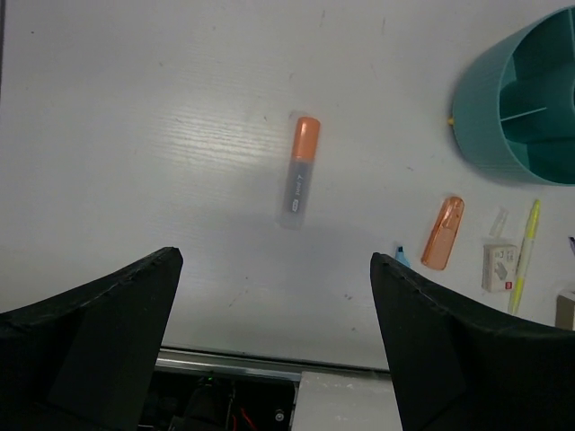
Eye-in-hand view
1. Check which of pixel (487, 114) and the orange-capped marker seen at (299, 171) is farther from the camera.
I'd go with the orange-capped marker seen at (299, 171).
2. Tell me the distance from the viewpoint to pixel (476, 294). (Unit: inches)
About 16.5 in.
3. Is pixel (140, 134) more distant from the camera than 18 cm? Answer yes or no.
Yes
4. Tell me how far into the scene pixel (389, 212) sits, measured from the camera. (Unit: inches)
Maybe 15.6 in.
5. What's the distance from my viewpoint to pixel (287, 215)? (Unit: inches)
The depth is 15.2 in.
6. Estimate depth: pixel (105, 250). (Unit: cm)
Approximately 37.9 cm.
